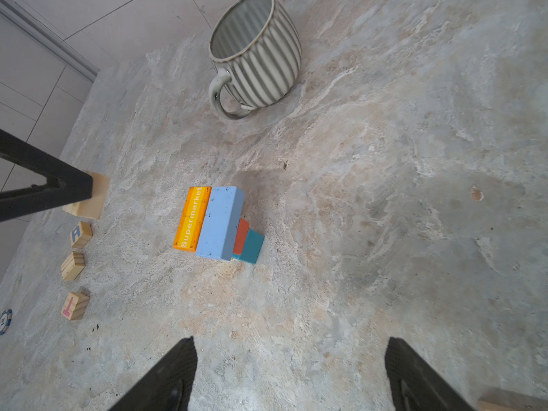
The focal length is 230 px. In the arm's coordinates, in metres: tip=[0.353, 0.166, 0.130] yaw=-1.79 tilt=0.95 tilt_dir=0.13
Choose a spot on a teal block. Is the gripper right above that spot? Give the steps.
Teal block: pixel (255, 238)
Where the gripper would land: (346, 338)
Error right in the picture: about -0.080 m
Error up in the picture: about 0.085 m
Picture right, in the arm's axes = (cos(yaw), sin(yaw)) = (cos(-1.79), sin(-1.79)) = (-0.217, -0.976)
Picture up, in the arm's axes = (-sin(yaw), cos(yaw)) = (0.976, -0.217)
Move = error right * picture right + error up * picture up = -0.080 * (-0.217, -0.976) + 0.085 * (0.976, -0.217) = (0.100, 0.060) m
Target = tip + move = (0.353, 0.166) + (0.100, 0.060) = (0.453, 0.226) m
Length of the move = sqrt(0.100^2 + 0.060^2) = 0.117 m
Lined up (within 0.02 m)? 0.117 >= 0.02, so no
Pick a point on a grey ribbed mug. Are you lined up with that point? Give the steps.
Grey ribbed mug: pixel (255, 43)
Where the gripper would land: (346, 338)
Error right in the picture: about -0.046 m
Error up in the picture: about 0.247 m
Picture right, in the arm's axes = (cos(yaw), sin(yaw)) = (cos(-1.79), sin(-1.79)) = (-0.217, -0.976)
Picture up, in the arm's axes = (-sin(yaw), cos(yaw)) = (0.976, -0.217)
Move = error right * picture right + error up * picture up = -0.046 * (-0.217, -0.976) + 0.247 * (0.976, -0.217) = (0.251, -0.009) m
Target = tip + move = (0.353, 0.166) + (0.251, -0.009) = (0.604, 0.157) m
Length of the move = sqrt(0.251^2 + (-0.009)^2) = 0.251 m
Lined up (within 0.02 m)? 0.251 >= 0.02, so no
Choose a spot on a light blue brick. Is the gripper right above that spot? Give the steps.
Light blue brick: pixel (225, 202)
Where the gripper would land: (346, 338)
Error right in the picture: about -0.082 m
Error up in the picture: about 0.103 m
Picture right, in the arm's axes = (cos(yaw), sin(yaw)) = (cos(-1.79), sin(-1.79)) = (-0.217, -0.976)
Picture up, in the arm's axes = (-sin(yaw), cos(yaw)) = (0.976, -0.217)
Move = error right * picture right + error up * picture up = -0.082 * (-0.217, -0.976) + 0.103 * (0.976, -0.217) = (0.118, 0.058) m
Target = tip + move = (0.353, 0.166) + (0.118, 0.058) = (0.471, 0.224) m
Length of the move = sqrt(0.118^2 + 0.058^2) = 0.131 m
Lined up (within 0.02 m)? 0.131 >= 0.02, so no
